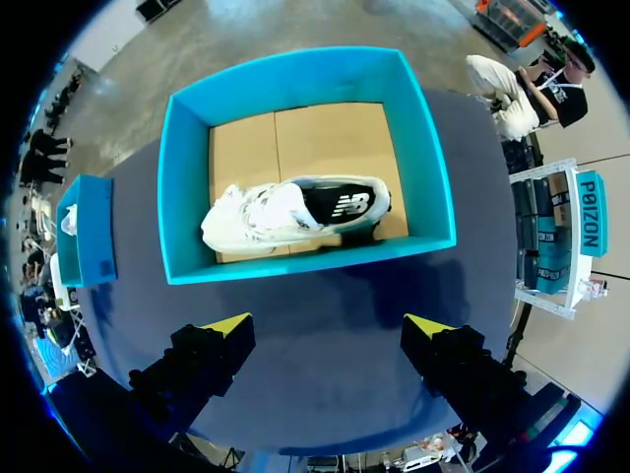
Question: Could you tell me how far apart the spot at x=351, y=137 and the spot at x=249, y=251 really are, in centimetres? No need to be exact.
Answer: roughly 26 centimetres

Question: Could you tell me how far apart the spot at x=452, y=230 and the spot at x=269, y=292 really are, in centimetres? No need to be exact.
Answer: roughly 31 centimetres

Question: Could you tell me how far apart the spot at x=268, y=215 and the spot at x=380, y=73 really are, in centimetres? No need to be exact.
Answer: roughly 29 centimetres

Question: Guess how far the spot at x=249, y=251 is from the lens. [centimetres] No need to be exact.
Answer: It's 30 centimetres away.

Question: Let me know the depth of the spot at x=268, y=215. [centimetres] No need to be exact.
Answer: About 25 centimetres.

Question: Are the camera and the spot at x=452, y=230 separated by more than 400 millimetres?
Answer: No

